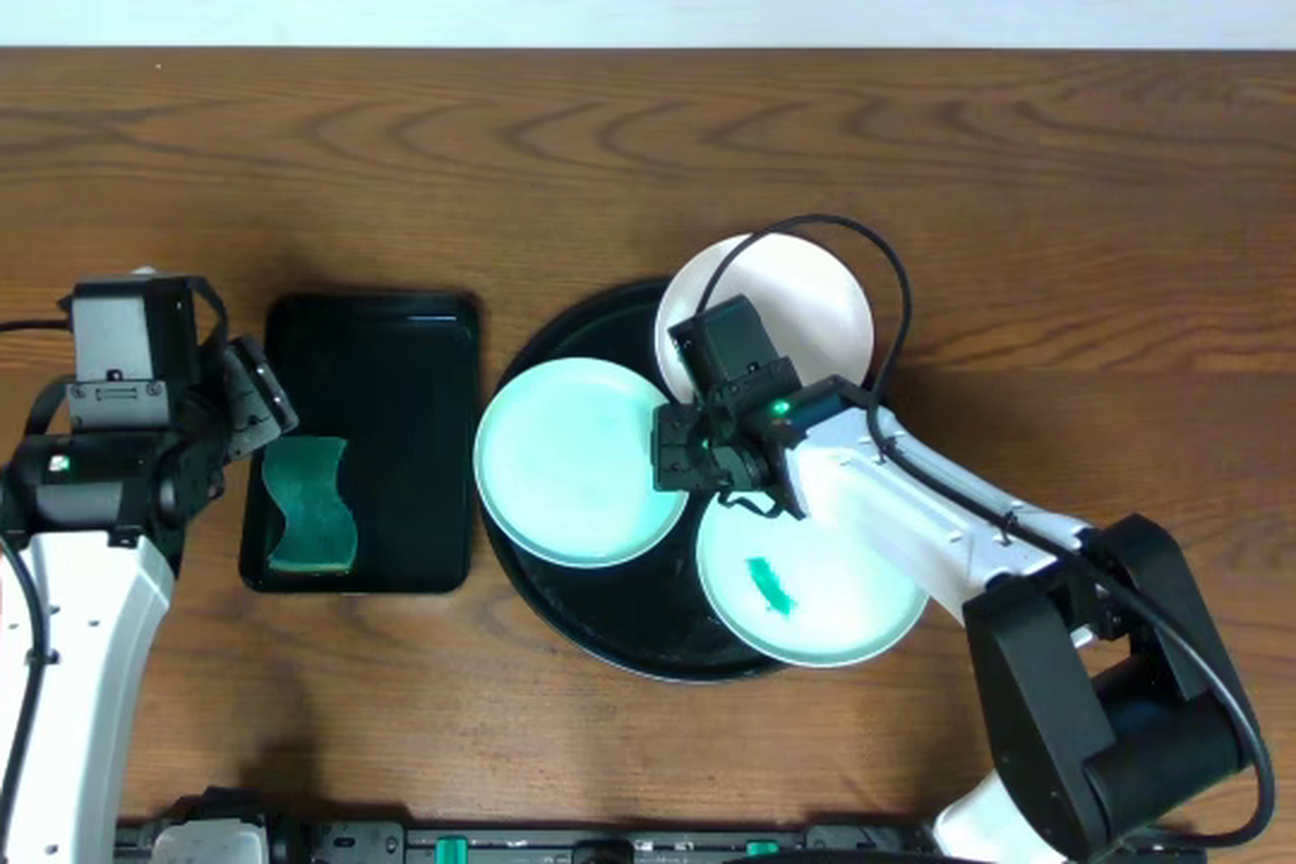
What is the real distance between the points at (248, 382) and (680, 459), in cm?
32.7
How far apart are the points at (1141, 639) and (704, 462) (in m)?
0.342
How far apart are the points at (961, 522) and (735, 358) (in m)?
0.220
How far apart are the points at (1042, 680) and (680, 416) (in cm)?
40.4
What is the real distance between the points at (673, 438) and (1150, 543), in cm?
39.5
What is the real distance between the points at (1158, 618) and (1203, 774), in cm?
6.9
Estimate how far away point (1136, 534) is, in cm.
47.0
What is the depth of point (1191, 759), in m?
0.459
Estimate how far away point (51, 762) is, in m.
0.431
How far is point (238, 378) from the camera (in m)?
0.675
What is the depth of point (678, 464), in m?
0.824
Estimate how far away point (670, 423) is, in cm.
82.5
